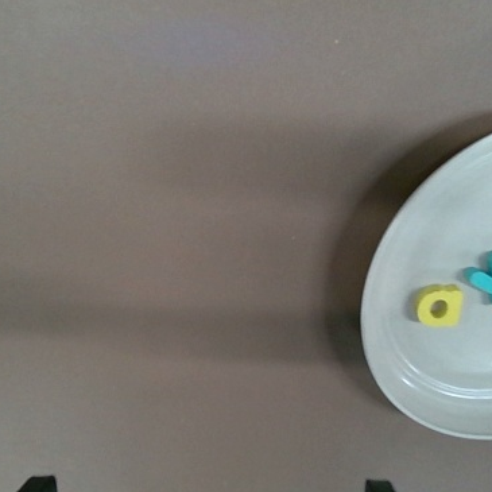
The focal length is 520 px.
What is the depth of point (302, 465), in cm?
36.0
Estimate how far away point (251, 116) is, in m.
0.256
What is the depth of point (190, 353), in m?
0.313
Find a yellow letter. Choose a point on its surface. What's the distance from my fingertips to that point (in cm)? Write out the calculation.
Where the fingertips would meet: at (215, 491), depth ~ 16.4 cm
Yellow letter: at (440, 302), depth ~ 30.4 cm
Forward = object depth - fingertip depth = 30.4 - 16.4 = 14.0 cm
Right of the fingertips ~ 12.2 cm
Down from the fingertips ~ -5.9 cm
Total distance = sqrt(forward**2 + right**2 + down**2) = sqrt(14.0**2 + 12.2**2 + (-5.9)**2) = 19.5 cm
